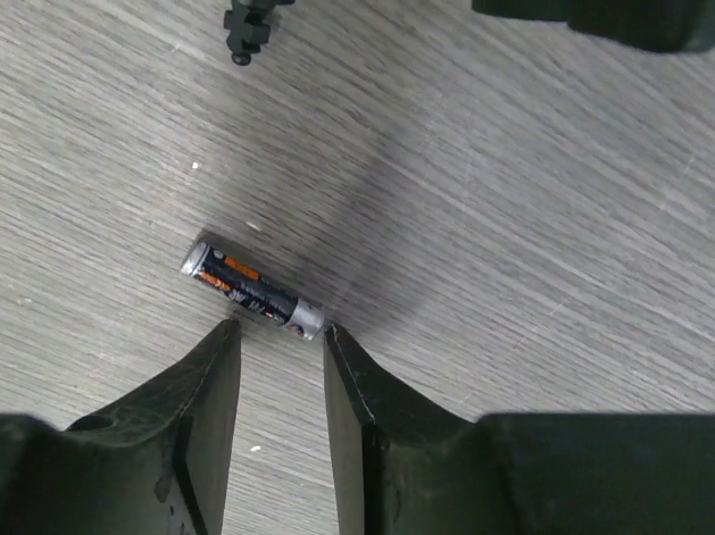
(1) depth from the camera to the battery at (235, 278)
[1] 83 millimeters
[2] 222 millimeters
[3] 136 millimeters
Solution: 3
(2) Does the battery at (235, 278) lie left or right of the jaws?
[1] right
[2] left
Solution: 2
